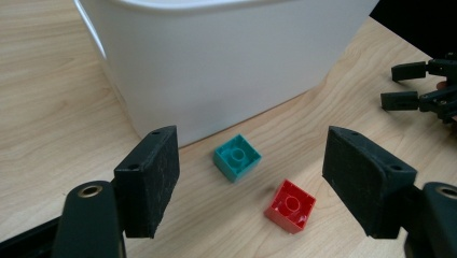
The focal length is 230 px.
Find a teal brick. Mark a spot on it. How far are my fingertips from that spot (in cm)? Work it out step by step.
Where the fingertips would meet: pixel (250, 142), depth ≈ 11.2 cm
Teal brick: pixel (237, 158), depth ≈ 22.0 cm
Forward = object depth - fingertip depth = 22.0 - 11.2 = 10.8 cm
Right of the fingertips ≈ -0.1 cm
Down from the fingertips ≈ 2.1 cm
Straight-line distance = √(forward² + right² + down²) = √(10.8² + (-0.1)² + 2.1²) = 11.0 cm
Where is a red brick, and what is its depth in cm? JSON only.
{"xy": [290, 205], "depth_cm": 20.5}
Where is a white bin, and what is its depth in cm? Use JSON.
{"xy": [226, 59], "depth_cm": 14.8}
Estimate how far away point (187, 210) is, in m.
0.198
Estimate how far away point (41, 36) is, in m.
0.281
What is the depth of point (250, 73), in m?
0.178
